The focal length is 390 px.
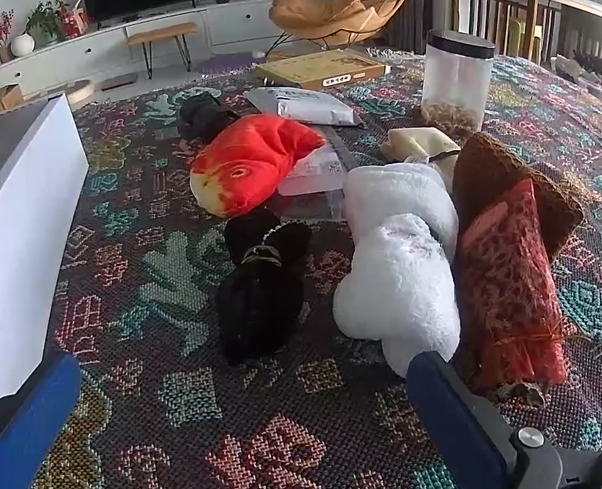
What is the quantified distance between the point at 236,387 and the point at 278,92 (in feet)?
1.081

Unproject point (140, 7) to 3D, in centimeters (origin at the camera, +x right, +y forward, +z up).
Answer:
(-111.1, 227.9, 175.4)

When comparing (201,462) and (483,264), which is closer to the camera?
(201,462)

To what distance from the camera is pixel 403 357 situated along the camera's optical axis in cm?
19.5

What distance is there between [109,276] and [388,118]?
14.65 inches

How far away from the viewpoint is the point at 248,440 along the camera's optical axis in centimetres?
18.5

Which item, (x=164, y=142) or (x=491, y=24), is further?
(x=491, y=24)

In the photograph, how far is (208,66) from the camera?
2.347m

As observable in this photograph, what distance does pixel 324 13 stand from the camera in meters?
1.870

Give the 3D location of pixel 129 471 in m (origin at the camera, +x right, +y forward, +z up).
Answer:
(-0.086, 0.166, -0.123)

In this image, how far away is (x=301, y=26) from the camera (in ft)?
6.060

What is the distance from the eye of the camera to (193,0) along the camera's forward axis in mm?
2386

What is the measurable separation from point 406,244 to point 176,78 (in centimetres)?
244.1

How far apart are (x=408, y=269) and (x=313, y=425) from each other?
9.6cm

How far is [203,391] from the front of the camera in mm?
205

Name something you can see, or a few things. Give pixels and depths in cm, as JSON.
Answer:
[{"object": "flat yellow box", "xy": [318, 68], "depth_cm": 57.3}, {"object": "patterned tablecloth", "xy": [286, 464], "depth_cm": 17.5}, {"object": "red-orange fish plush", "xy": [249, 169], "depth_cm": 26.3}, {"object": "black lid", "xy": [462, 44], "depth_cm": 36.3}, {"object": "red patterned pouch", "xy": [509, 288], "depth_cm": 20.0}, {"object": "black pouch", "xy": [261, 295], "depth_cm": 21.7}]

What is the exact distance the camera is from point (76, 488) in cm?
15.3

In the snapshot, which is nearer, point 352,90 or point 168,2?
point 352,90
